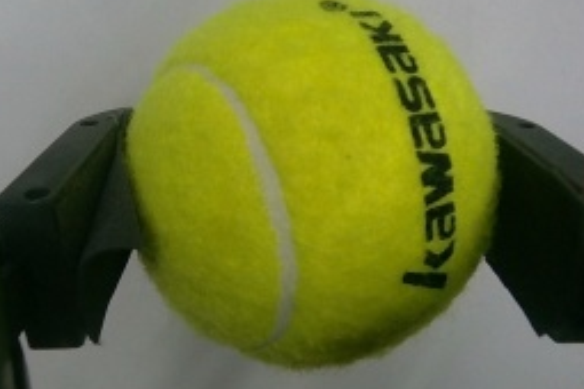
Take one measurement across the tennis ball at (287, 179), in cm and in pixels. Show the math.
Physical size ≈ 5.3 cm
Edge pixels: (138, 200), (494, 152)
Apparent size = √((494 - 138)² + (200 - 152)²) = 359 px
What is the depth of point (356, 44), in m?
0.06
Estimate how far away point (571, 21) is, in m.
0.17
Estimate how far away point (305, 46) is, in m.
0.06
